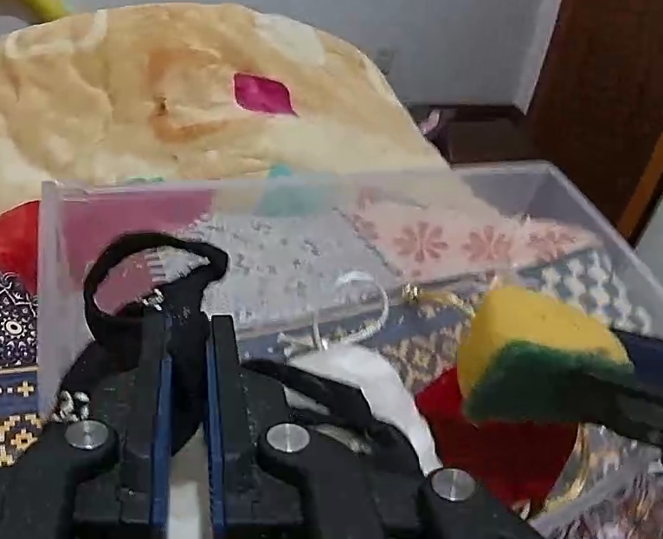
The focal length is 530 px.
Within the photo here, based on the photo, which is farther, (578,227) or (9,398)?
(578,227)

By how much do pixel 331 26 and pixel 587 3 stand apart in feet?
3.90

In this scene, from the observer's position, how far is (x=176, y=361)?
107 millimetres

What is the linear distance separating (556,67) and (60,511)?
2.51 metres

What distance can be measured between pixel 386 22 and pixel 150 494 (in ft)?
6.26

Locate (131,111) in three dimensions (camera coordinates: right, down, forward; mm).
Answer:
(-244, -196, 607)

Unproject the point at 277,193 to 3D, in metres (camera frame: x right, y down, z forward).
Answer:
(-0.022, -0.030, 0.213)

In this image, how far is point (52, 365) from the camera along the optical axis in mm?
125

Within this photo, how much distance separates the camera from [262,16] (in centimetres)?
75.9

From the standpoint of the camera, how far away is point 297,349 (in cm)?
24.4

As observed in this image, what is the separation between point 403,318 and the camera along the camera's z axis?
0.906 feet

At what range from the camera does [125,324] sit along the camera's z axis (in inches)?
4.68

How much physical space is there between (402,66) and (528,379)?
1929 millimetres

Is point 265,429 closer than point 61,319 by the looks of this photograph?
Yes

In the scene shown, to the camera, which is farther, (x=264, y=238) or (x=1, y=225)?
(x=1, y=225)

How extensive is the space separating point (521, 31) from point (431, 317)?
2.27m

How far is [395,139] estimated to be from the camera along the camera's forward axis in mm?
746

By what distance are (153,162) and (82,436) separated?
533mm

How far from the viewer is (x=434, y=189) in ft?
0.82

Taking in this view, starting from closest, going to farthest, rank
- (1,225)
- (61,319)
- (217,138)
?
(61,319), (1,225), (217,138)

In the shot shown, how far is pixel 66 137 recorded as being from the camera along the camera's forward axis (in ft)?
1.81

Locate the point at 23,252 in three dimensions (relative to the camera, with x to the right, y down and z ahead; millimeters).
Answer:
(-216, -8, 333)

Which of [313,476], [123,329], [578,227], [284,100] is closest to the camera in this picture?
[313,476]
